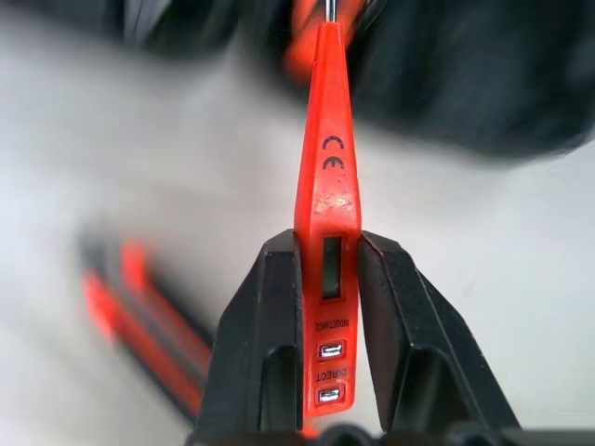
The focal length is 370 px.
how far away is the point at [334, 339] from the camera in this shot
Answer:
~10 cm
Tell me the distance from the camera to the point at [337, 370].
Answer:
~10 cm
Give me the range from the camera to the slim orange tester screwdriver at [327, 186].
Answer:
~9 cm
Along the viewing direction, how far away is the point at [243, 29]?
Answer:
~14 cm
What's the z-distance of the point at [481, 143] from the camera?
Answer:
~15 cm
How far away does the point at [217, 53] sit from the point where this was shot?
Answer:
~14 cm
